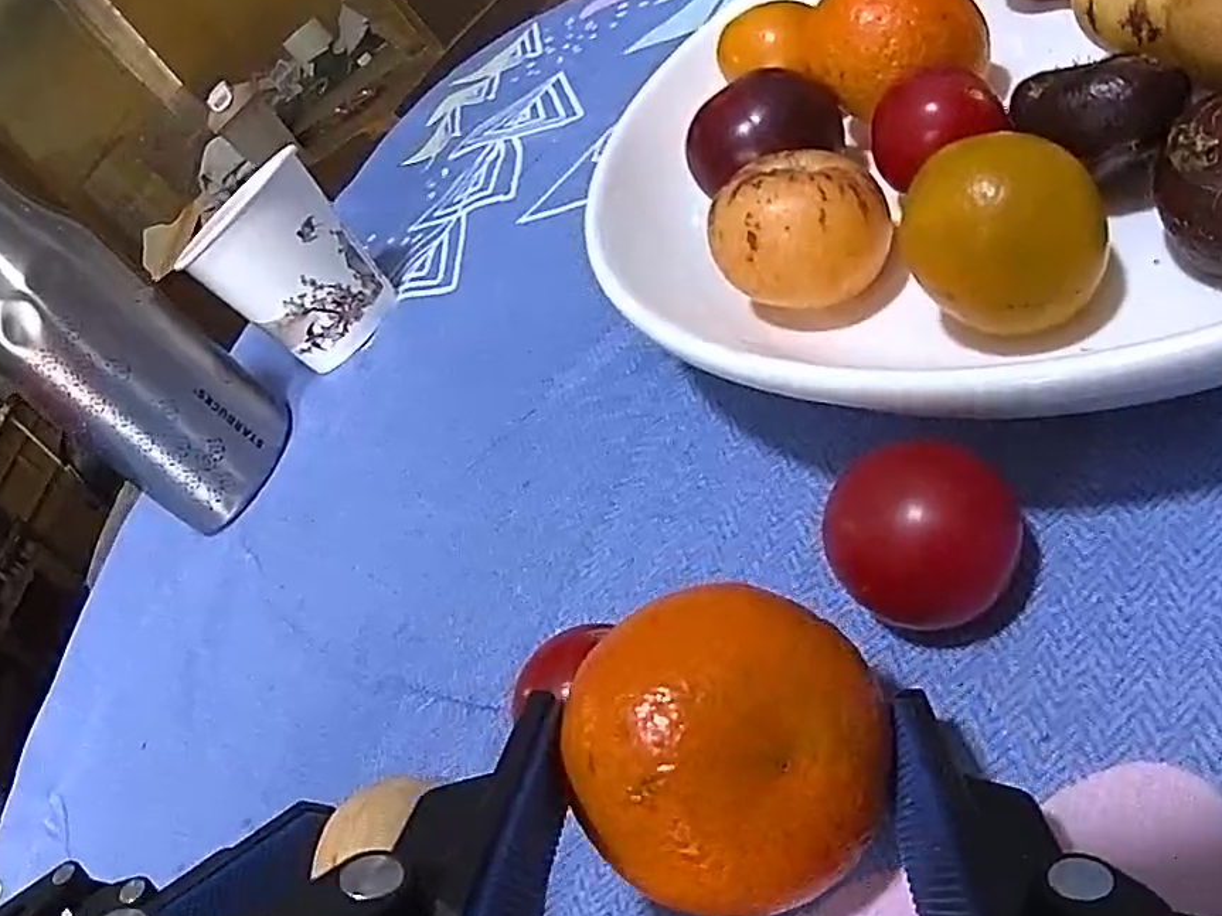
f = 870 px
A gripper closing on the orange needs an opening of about 0.043 meters.
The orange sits 0.100 meters from the camera.
